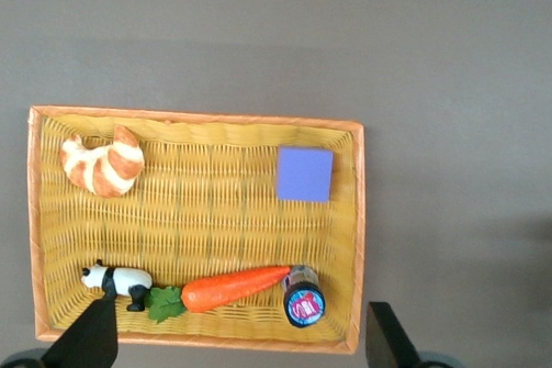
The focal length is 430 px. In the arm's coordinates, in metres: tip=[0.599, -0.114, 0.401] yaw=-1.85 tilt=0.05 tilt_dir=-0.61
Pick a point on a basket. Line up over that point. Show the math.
Basket: at (202, 213)
Going straight down, the gripper lands at: (255, 202)
Offset right in the image ≈ -0.071 m
Offset up in the image ≈ -0.014 m
Image right, in the arm's axes = (cos(yaw), sin(yaw)) = (cos(-1.85), sin(-1.85)) = (-0.276, -0.961)
Image up, in the arm's axes = (-sin(yaw), cos(yaw)) = (0.961, -0.276)
Move = offset right · image right + offset up · image up = -0.071 · (-0.276, -0.961) + (-0.014) · (0.961, -0.276) = (0.006, 0.072) m
New position = tip + move = (0.599, -0.114) + (0.006, 0.072) = (0.605, -0.042) m
Distance to move = √(0.006² + 0.072²) = 0.072 m
Already lined up (within 0.02 m)? 0.072 ≥ 0.02, so no
